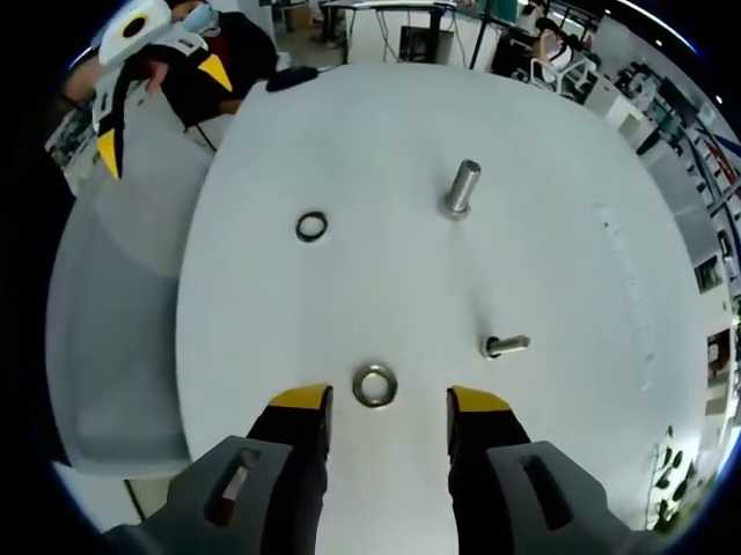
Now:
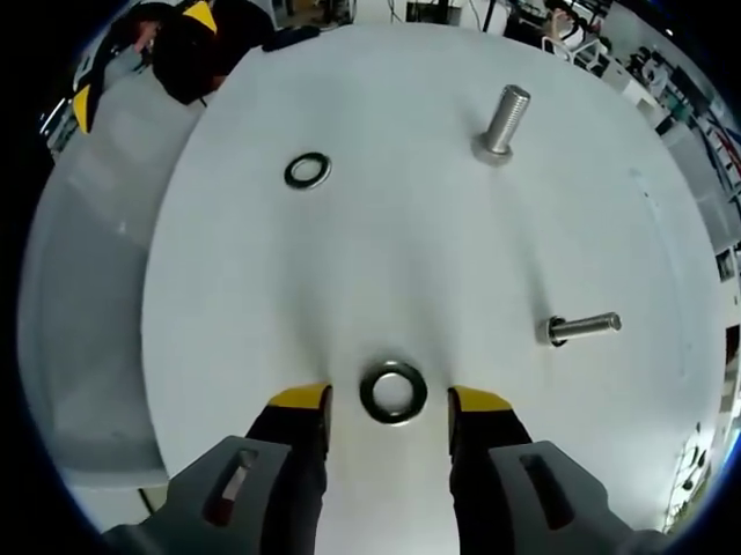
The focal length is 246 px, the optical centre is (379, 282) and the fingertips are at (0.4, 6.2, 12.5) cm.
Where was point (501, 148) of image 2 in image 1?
[461, 207]
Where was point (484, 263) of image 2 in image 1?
[440, 298]
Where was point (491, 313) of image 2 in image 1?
[444, 334]
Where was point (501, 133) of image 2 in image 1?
[460, 196]
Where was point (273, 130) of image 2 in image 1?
[281, 185]
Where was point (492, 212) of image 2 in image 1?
[449, 259]
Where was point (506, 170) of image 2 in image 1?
[465, 223]
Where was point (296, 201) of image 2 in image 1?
[303, 251]
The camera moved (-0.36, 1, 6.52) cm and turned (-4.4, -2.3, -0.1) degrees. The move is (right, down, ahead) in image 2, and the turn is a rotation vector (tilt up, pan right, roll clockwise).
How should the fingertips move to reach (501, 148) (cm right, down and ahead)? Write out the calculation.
In image 1: (461, 207)
Lens distortion: too large to triangulate
Depth ≈ 14.7 cm
Right of the camera ≈ 9.1 cm
Down from the camera ≈ -10.0 cm
From the fingertips = (right, down, depth) - fingertips = (9.1, -10.0, 14.7) - (0.4, 6.2, 12.5) = (8.7, -16.2, 2.2) cm
Is that point where the fingertips would close? no
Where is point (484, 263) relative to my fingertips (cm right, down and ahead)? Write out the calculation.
In image 1: (440, 298)
Lens distortion: too large to triangulate
Depth ≈ 14.0 cm
Right of the camera ≈ 6.4 cm
Down from the camera ≈ -1.2 cm
From the fingertips = (right, down, depth) - fingertips = (6.4, -1.2, 14.0) - (0.4, 6.2, 12.5) = (6.0, -7.4, 1.5) cm
Is that point where the fingertips would close? no
